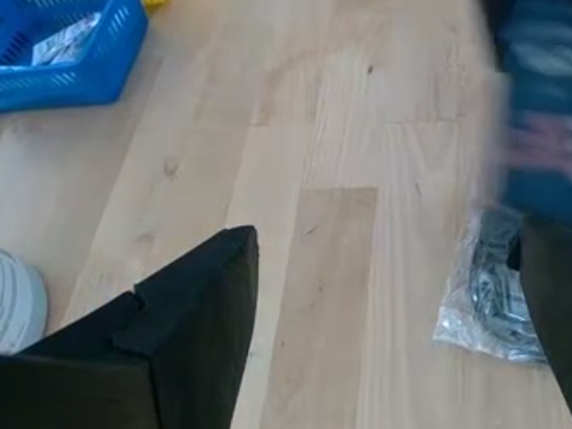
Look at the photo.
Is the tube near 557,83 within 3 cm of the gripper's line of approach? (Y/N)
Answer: N
